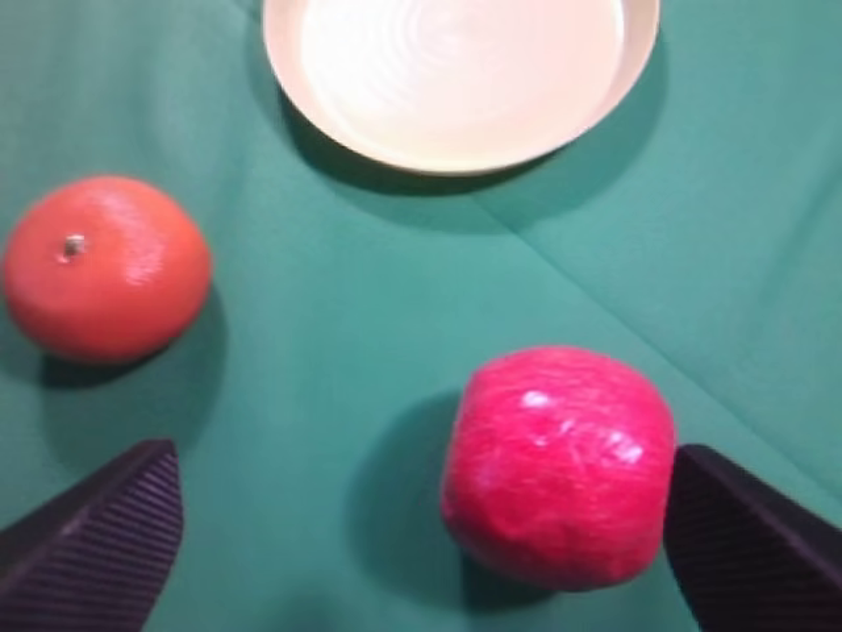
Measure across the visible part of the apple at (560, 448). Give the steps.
Physical span ≈ 7.3 cm
Edge pixels: (540, 584), (576, 348)
Apparent span = sqrt((576 - 540)^2 + (584 - 348)^2) = 239 px
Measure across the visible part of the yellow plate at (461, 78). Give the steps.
Physical span ≈ 15.5 cm
Edge pixels: (282, 88), (630, 88)
Apparent span = 630 - 282 = 348 px
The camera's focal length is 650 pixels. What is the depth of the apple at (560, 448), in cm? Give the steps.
Distance from the camera = focal length * physical span / apparent span = 650 * 7.3 / 239 = 19.9 cm
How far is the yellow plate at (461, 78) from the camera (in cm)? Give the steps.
Distance from the camera = focal length * physical span / apparent span = 650 * 15.5 / 348 = 29.0 cm
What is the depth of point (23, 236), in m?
0.245
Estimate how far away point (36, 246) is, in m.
0.242
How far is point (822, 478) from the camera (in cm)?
25.6
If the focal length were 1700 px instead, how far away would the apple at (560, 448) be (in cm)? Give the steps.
Distance from the camera = focal length * physical span / apparent span = 1700 * 7.3 / 239 = 51.9 cm
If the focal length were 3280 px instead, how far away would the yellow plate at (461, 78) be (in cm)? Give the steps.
Distance from the camera = focal length * physical span / apparent span = 3280 * 15.5 / 348 = 146.1 cm
